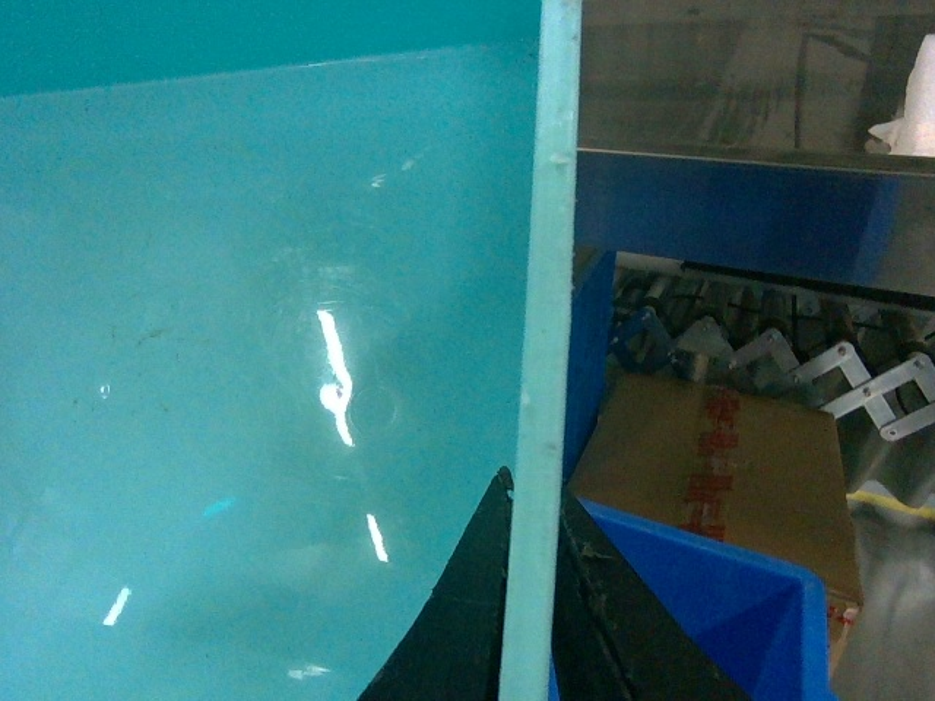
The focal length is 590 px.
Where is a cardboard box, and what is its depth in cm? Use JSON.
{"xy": [716, 468], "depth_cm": 87.9}
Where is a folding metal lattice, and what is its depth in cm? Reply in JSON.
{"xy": [871, 390], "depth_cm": 98.9}
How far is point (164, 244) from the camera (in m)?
0.183
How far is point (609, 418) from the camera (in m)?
1.000
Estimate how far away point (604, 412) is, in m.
1.015
